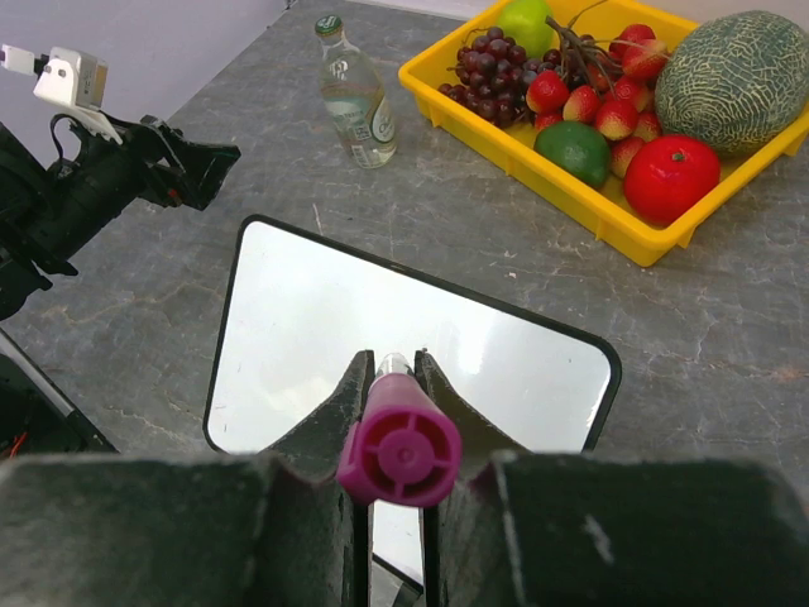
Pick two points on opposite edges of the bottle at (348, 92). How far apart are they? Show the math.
Physical span ≈ 6.1 cm
Edge pixels: (325, 101), (380, 81)
Span in the image = √((380 - 325)² + (101 - 81)²) = 59 px
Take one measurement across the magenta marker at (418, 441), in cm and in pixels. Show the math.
Physical span ≈ 1.5 cm
Edge pixels: (359, 422), (461, 456)
Span in the image = √((461 - 359)² + (456 - 422)²) = 108 px
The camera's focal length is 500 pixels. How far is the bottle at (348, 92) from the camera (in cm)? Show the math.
Distance = focal length · physical span / span in the image = 500 · 6.1 / 59 = 51.7 cm
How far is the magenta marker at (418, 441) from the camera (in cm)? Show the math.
Distance = focal length · physical span / span in the image = 500 · 1.5 / 108 = 6.9 cm
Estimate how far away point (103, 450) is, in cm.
48.0
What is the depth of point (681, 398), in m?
0.385
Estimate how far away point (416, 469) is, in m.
0.068
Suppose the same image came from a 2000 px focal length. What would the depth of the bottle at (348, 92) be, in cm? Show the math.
Distance = focal length · physical span / span in the image = 2000 · 6.1 / 59 = 206.8 cm
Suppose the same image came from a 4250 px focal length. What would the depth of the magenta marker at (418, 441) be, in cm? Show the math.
Distance = focal length · physical span / span in the image = 4250 · 1.5 / 108 = 59.0 cm
